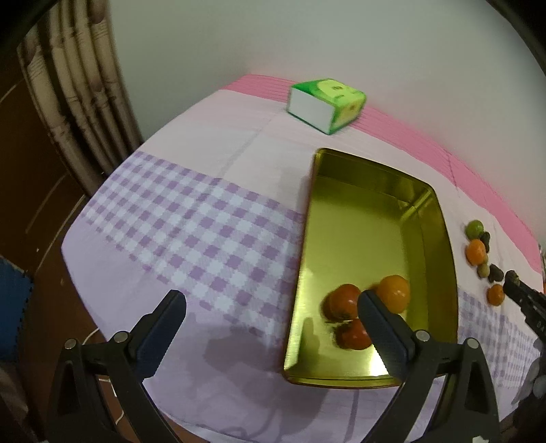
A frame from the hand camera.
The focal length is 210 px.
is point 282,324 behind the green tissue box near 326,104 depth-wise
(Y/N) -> N.
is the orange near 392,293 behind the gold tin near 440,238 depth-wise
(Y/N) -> N.
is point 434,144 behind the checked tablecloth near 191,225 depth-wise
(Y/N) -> Y.
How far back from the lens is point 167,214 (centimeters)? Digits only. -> 22.1
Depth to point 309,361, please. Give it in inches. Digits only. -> 6.3
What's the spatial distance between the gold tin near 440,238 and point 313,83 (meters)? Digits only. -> 0.318
